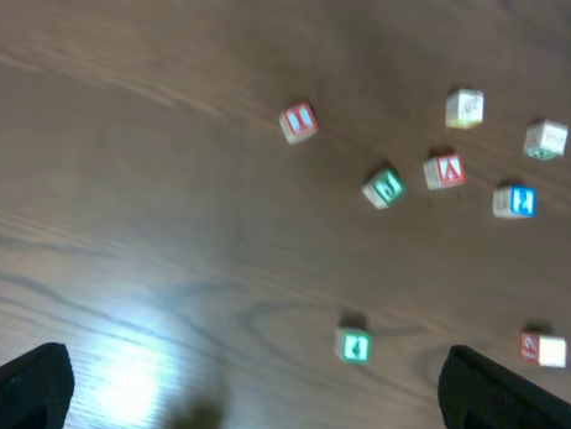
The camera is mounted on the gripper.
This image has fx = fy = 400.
Fingers open to 20mm. Is the green cube at (352, 341) narrow enough for them? Reply YES or NO.
NO
To get to the green cube at (352, 341), must the blue-faced cube at (514, 197) move right or left in the picture?
left
To end up at the block at (465, 103), should the green cube at (352, 341) be nudged left or right?
right
